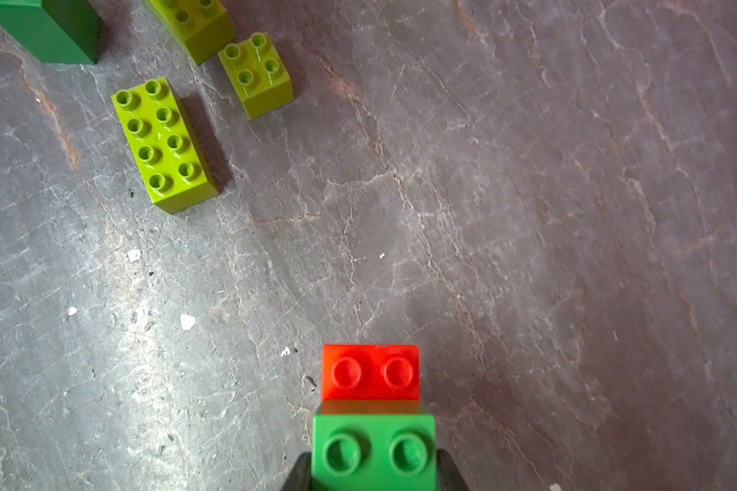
Prompt: how wide the lego @ <160, 137> is? Roughly is fine. Reply in plain English.
Response: About 3 centimetres.

